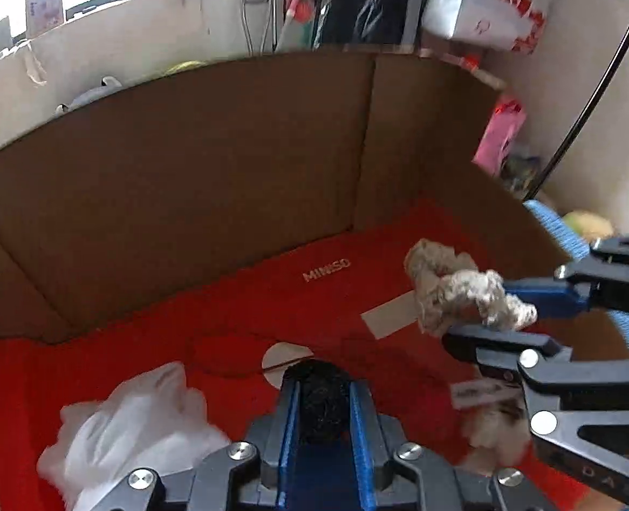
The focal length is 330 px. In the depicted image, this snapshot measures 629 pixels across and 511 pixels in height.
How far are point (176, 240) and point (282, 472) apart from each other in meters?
0.145

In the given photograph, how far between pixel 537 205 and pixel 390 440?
360 millimetres

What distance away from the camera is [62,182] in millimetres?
116

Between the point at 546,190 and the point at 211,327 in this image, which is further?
the point at 546,190

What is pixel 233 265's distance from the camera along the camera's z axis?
0.217 m

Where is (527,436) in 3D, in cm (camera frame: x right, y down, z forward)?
(12.4, 9.9, 14.0)

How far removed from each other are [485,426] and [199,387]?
160mm

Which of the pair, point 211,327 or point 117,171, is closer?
point 117,171

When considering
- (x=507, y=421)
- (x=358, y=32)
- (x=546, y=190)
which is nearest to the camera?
(x=507, y=421)

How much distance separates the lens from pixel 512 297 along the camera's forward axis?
124 millimetres

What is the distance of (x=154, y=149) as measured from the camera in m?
0.134

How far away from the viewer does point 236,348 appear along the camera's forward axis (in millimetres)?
185

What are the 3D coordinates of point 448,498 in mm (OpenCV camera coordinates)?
(29, 52, 53)

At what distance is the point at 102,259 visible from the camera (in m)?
0.157

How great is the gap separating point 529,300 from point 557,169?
0.937 meters

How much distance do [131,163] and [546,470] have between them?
28.2cm

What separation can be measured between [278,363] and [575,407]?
15.1cm

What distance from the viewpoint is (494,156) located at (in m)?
0.690

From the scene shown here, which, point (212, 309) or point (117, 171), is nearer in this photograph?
point (117, 171)

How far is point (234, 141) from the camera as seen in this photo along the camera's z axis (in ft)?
0.501

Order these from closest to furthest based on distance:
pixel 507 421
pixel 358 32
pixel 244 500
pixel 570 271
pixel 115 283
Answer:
1. pixel 244 500
2. pixel 570 271
3. pixel 507 421
4. pixel 115 283
5. pixel 358 32

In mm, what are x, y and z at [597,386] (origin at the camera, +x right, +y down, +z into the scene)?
(83, 34, 64)

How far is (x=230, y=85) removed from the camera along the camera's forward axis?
0.428ft
